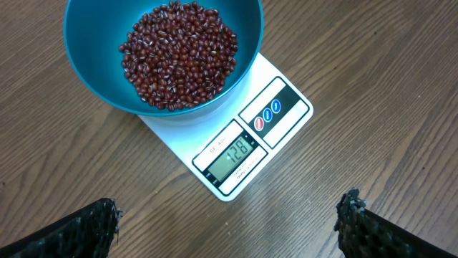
(1) Which way should the end effector shift to line up with the blue bowl at [99, 20], left or right? Use a full sentence.
Solution: In this image, the blue bowl at [99, 20] sits on the gripper's left.
(2) Would the tool's pointing direction hit within 0.03 meters of the scale at [227, 137]?
Solution: No.
